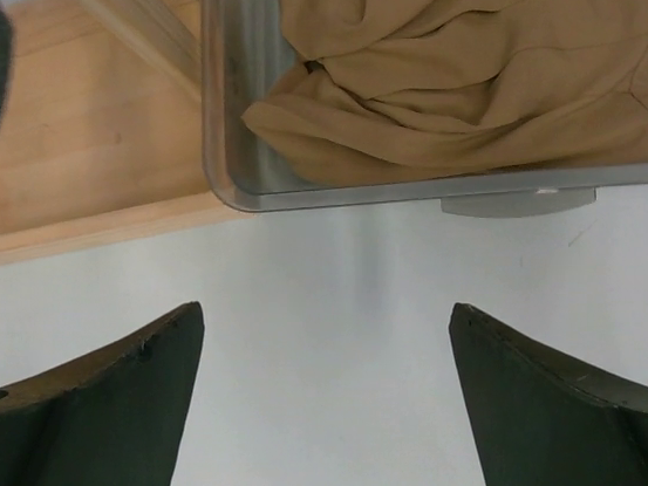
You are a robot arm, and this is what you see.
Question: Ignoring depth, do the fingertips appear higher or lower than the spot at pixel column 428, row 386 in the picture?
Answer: Higher.

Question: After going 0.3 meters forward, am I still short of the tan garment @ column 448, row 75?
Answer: No.

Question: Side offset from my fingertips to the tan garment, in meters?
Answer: Right 0.083 meters.

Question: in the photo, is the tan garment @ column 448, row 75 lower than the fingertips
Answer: No.

